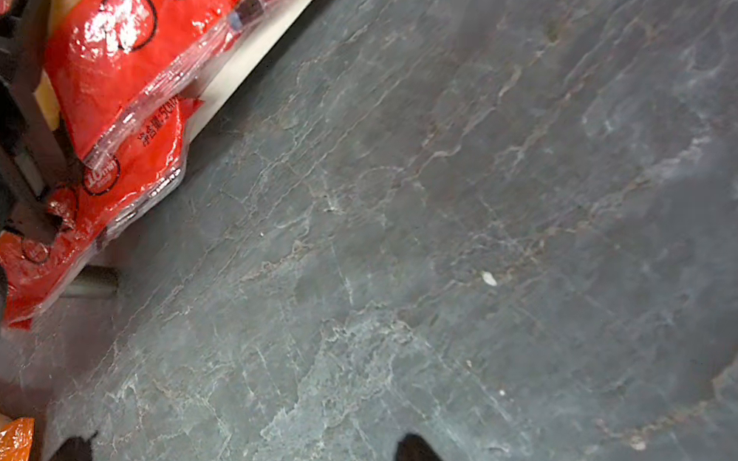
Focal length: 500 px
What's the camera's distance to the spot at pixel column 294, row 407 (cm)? 25.5 cm
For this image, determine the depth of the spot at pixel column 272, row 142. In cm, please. 28.6 cm
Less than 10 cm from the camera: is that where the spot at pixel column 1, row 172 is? no
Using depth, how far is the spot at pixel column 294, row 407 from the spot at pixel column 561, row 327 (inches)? 4.9 in
